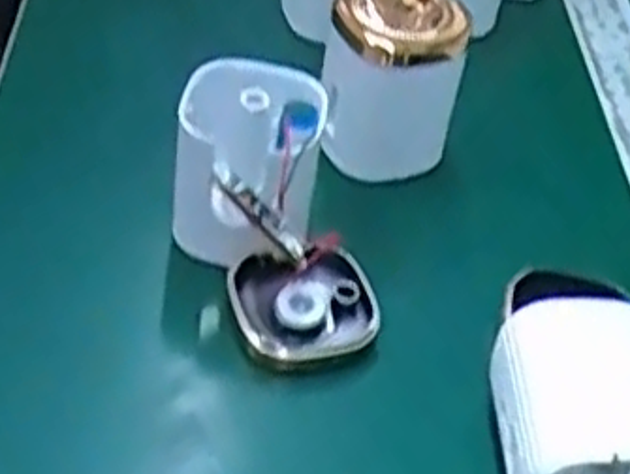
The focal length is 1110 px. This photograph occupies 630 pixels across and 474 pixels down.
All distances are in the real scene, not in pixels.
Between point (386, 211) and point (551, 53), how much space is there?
0.504 feet

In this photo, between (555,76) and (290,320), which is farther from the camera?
(555,76)

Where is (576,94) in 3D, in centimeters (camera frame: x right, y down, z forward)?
(13.1, -7.1, 55.9)

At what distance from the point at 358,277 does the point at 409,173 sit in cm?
8.1

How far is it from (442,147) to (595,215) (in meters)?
0.074

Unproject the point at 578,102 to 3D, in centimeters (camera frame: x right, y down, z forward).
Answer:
(13.1, -6.7, 55.4)

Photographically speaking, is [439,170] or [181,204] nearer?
[181,204]

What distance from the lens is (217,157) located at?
41.9 centimetres

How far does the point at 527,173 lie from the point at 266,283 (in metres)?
0.150

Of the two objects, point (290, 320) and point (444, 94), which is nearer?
point (290, 320)

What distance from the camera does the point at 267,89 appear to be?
1.387ft

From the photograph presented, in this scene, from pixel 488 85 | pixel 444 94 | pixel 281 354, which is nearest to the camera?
pixel 281 354

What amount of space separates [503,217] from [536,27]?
0.150 meters

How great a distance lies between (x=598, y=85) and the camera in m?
0.568

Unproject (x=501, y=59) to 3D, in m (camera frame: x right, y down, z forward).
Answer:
(0.096, -0.092, 0.575)

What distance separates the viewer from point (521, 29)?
1.966 feet

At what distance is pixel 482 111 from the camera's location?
53.6cm

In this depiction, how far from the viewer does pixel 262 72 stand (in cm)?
42.8

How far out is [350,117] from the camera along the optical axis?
473 mm

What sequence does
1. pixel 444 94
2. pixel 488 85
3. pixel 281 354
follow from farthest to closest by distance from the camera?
pixel 488 85 → pixel 444 94 → pixel 281 354

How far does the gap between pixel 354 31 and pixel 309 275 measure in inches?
4.16

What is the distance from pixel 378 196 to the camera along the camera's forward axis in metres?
0.499

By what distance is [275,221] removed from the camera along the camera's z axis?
0.403 m
